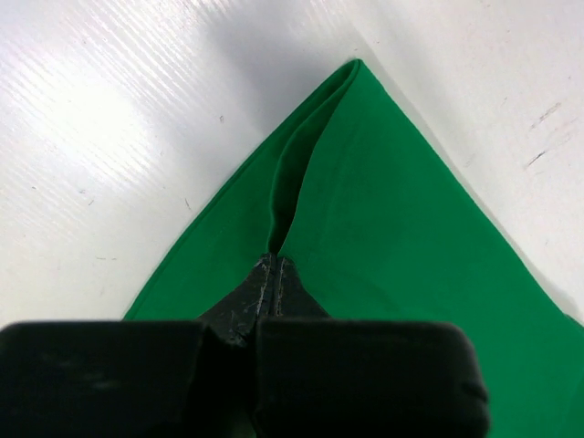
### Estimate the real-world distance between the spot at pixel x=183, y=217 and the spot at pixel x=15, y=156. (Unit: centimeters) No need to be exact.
Roughly 9 cm.

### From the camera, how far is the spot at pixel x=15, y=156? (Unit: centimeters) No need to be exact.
Roughly 19 cm.

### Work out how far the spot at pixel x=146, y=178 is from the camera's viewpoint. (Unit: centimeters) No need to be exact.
Roughly 21 cm.

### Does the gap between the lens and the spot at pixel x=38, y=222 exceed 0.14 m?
Yes.

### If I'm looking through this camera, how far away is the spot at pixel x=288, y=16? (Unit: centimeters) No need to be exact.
Roughly 17 cm.

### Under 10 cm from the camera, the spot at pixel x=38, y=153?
No.

